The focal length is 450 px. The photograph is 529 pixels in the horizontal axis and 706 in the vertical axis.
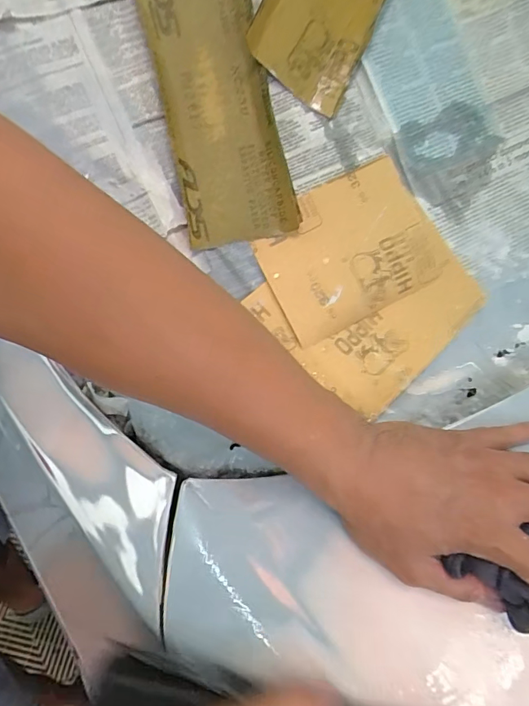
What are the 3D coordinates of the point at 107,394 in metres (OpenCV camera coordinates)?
(-0.118, 0.032, 0.341)

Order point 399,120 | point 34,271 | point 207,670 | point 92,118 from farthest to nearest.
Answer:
point 399,120
point 92,118
point 207,670
point 34,271

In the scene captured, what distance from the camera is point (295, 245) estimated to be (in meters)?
0.369

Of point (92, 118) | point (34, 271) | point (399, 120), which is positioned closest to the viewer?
point (34, 271)

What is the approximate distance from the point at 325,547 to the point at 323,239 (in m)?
0.236

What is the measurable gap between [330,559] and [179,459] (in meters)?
0.128

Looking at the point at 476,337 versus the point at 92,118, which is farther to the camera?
the point at 476,337

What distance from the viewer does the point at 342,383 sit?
0.359 m

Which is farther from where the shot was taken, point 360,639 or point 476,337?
point 476,337

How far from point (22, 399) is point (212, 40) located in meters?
0.308

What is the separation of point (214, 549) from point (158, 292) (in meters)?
0.194

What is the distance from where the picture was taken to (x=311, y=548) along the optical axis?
1.025ft

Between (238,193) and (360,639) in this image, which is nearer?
(360,639)

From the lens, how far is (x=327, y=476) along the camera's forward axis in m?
0.273

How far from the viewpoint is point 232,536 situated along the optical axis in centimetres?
30.8

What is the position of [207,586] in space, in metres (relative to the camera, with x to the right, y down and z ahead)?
(-0.038, 0.156, 0.302)

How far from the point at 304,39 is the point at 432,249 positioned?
0.196 metres

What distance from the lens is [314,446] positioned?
10.38 inches

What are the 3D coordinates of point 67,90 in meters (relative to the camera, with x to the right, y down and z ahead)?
(-0.145, -0.194, 0.331)

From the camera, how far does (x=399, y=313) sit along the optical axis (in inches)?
15.05

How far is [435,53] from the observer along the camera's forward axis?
395mm

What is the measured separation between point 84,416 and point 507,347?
35.3 centimetres

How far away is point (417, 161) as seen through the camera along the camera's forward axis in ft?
1.271
